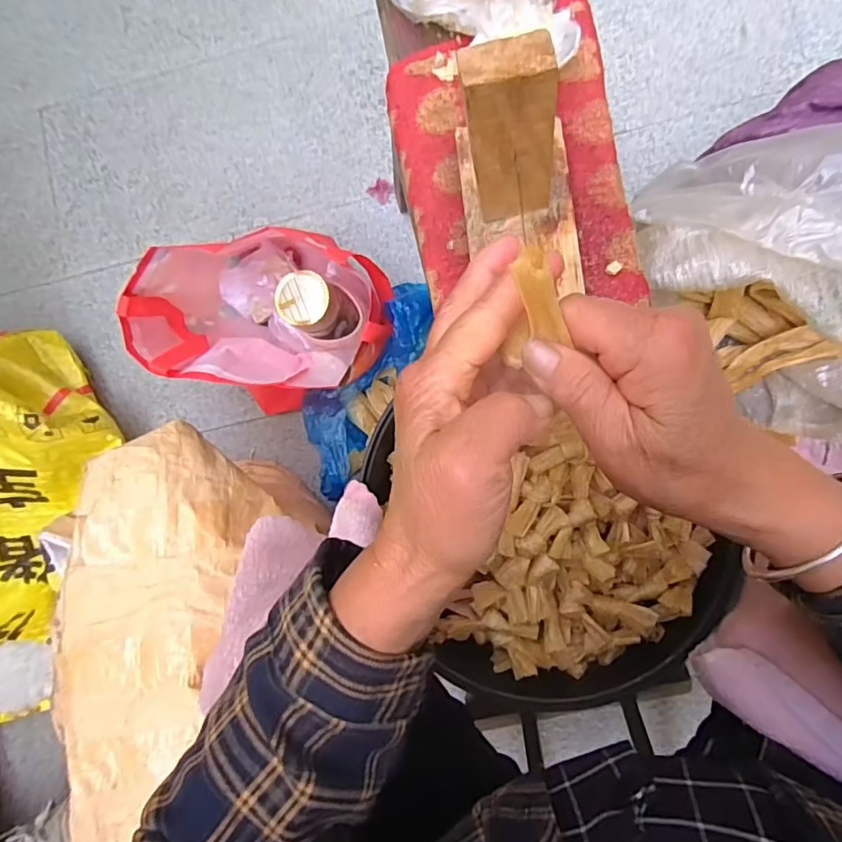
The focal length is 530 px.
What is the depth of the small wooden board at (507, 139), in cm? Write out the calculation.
Opposite edges: (499, 39), (527, 217)
Real size: about 9.8 cm
Size in the image = sqrt((527 - 499)^2 + (217 - 39)^2) = 180 px
Distance = focal length * real size / size in the image = 530 * 9.8 / 180 = 28.9 cm
